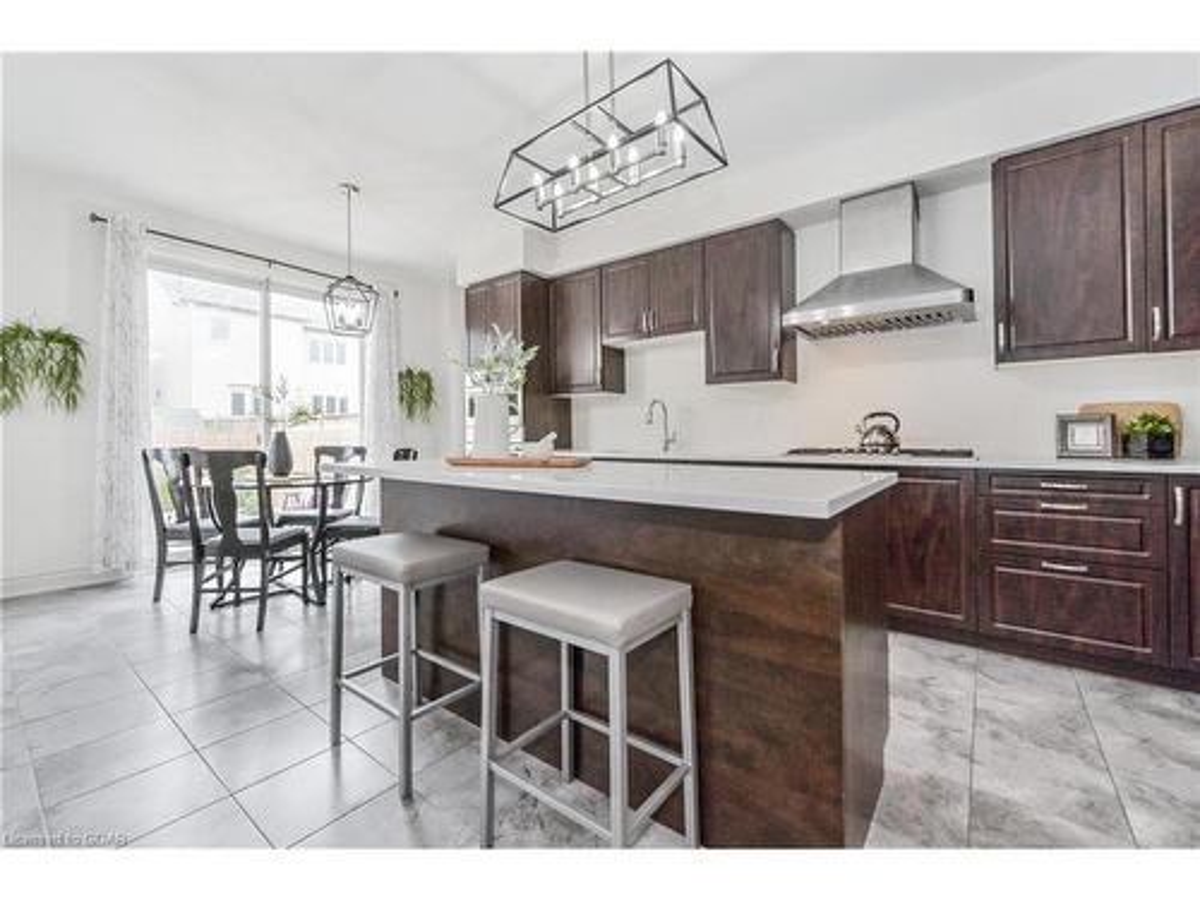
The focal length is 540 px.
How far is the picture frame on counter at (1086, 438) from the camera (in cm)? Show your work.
Edges: (1056, 435), (1116, 435)
True span ≈ 29.9 cm
Span in the image = 1116 - 1056 = 60 px
Depth = focal length × true span / span in the image = 540 × 29.9 / 60 = 269.1 cm
